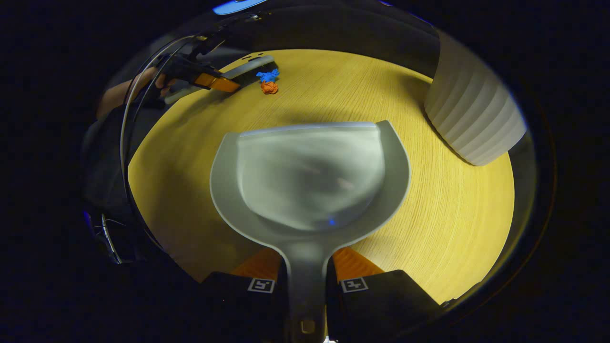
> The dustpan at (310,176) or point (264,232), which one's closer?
Going with point (264,232).
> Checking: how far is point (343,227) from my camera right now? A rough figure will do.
Maybe 14 centimeters.
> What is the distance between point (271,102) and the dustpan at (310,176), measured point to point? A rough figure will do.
16 centimeters
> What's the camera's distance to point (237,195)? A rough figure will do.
Depth: 16 centimeters.
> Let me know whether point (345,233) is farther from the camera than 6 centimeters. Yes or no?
yes
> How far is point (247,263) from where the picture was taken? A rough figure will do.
That's 9 centimeters.
